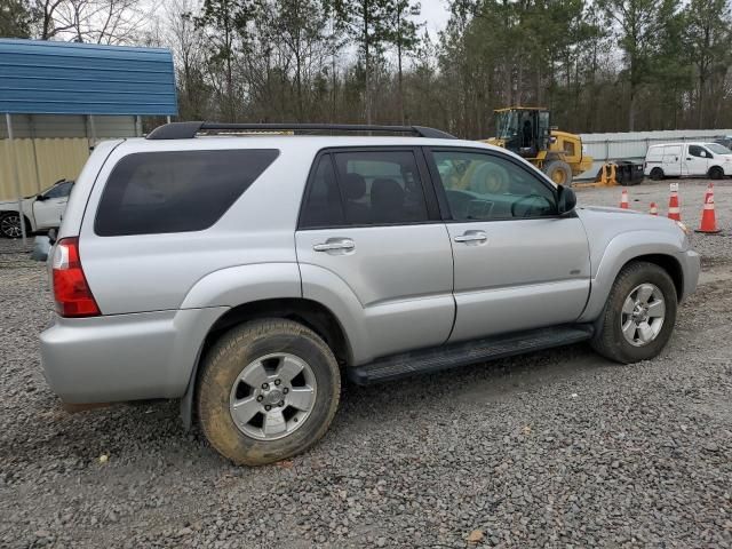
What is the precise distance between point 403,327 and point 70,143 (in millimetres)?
16543

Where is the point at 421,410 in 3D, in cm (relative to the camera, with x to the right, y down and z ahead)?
(38, 92, 396)

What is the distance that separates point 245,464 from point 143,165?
1725 millimetres

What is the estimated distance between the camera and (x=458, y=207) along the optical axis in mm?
3873

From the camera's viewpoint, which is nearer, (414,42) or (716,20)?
(414,42)

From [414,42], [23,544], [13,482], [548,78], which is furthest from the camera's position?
[548,78]

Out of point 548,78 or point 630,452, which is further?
point 548,78

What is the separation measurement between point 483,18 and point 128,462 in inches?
1522

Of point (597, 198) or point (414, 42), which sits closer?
point (597, 198)

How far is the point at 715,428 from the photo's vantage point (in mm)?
3518

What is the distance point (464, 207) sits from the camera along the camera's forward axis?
3.92 m

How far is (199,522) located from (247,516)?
229 mm

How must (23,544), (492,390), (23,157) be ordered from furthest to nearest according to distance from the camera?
(23,157) > (492,390) > (23,544)

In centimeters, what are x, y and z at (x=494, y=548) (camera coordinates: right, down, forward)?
(57, 121, 257)

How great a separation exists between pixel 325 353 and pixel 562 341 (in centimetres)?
187

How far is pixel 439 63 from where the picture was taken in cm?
4006

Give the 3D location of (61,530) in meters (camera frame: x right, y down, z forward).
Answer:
(-1.45, 1.21, 2.78)

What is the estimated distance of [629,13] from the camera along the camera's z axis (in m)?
42.6

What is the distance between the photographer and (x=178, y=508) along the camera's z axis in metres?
2.94

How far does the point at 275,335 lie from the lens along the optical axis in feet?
10.5

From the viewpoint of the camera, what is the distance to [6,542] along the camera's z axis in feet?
8.79

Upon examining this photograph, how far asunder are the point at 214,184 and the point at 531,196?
2.25 m

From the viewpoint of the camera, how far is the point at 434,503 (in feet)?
9.51
